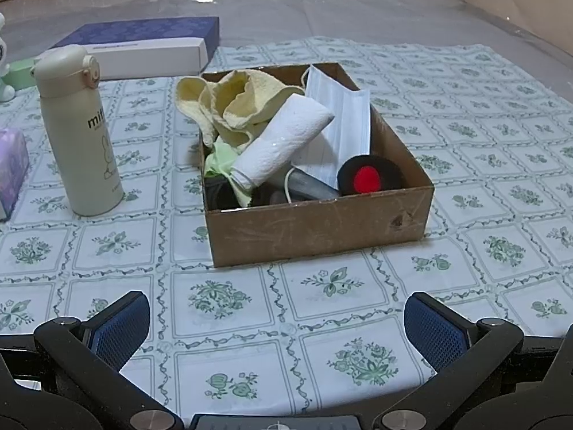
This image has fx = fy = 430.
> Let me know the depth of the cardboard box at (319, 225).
Judging by eye, the cardboard box at (319, 225) is 38 centimetres from the camera.
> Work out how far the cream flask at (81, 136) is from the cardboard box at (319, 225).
The cardboard box at (319, 225) lies at a distance from the cream flask at (81, 136) of about 25 centimetres.
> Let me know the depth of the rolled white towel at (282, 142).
The rolled white towel at (282, 142) lies at roughly 41 centimetres from the camera.
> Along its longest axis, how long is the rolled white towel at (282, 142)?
At its longest, the rolled white towel at (282, 142) measures roughly 12 centimetres.
